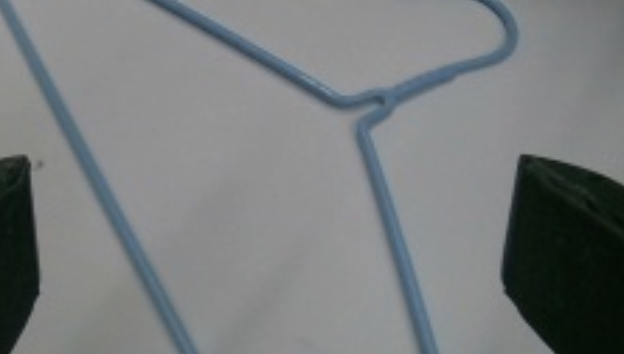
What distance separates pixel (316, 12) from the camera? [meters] 0.274
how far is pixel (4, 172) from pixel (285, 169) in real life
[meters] 0.151
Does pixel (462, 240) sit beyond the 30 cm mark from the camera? no
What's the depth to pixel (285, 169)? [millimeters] 228
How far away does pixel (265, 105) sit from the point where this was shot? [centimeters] 24.2
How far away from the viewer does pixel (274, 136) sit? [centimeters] 23.5
